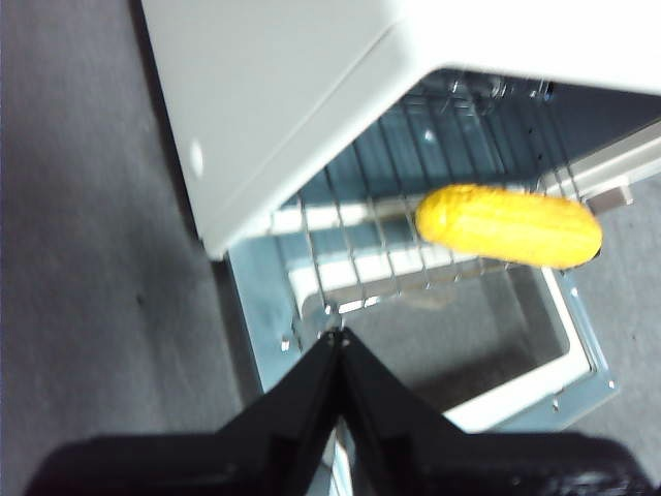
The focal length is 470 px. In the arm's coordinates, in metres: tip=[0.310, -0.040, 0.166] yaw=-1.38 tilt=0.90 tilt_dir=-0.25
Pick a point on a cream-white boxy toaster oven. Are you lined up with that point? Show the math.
Cream-white boxy toaster oven: pixel (279, 93)
Spot straight below the gripper: (197, 414)
Offset right in the picture ≈ -0.020 m (measured in the arm's xy plane; from this camera angle, the point appears right of the landing spot)
Offset up in the picture ≈ 0.086 m
Picture right, in the arm's axes = (cos(yaw), sin(yaw)) = (cos(-1.38), sin(-1.38)) = (0.190, -0.982)
Picture up, in the arm's axes = (-sin(yaw), cos(yaw)) = (0.982, 0.190)
Move = offset right × picture right + offset up × picture up = -0.020 × (0.190, -0.982) + 0.086 × (0.982, 0.190) = (0.081, 0.036) m
Goal = tip + move = (0.310, -0.040) + (0.081, 0.036) = (0.391, -0.004) m
Distance to move = √(0.081² + 0.036²) = 0.089 m
Lined up (within 0.02 m)? 0.089 ≥ 0.02, so no
